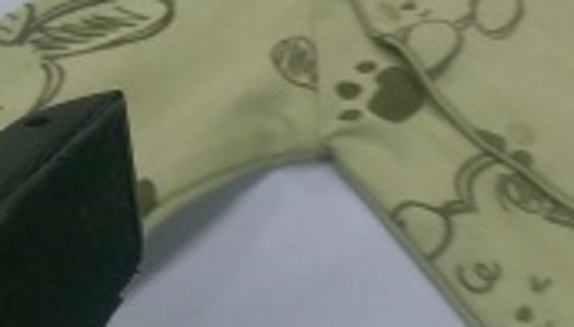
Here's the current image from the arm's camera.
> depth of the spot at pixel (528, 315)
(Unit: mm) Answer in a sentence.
Measured from the camera, the spot at pixel (528, 315) is 186 mm away.
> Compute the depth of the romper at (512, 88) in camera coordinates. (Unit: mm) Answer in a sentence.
The romper at (512, 88) lies at roughly 228 mm from the camera.
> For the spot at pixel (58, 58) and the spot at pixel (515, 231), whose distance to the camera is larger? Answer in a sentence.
In terms of distance to the camera, between the spot at pixel (58, 58) and the spot at pixel (515, 231) the larger belongs to the spot at pixel (58, 58).
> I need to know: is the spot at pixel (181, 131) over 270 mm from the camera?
nope
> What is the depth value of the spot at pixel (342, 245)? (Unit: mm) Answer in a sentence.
The camera is separated from the spot at pixel (342, 245) by 198 mm.
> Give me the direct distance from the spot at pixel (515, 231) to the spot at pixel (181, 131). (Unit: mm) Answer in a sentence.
The vector from the spot at pixel (515, 231) to the spot at pixel (181, 131) has a length of 98 mm.
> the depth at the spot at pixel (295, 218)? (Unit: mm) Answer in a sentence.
The z-distance from the camera to the spot at pixel (295, 218) is 202 mm.
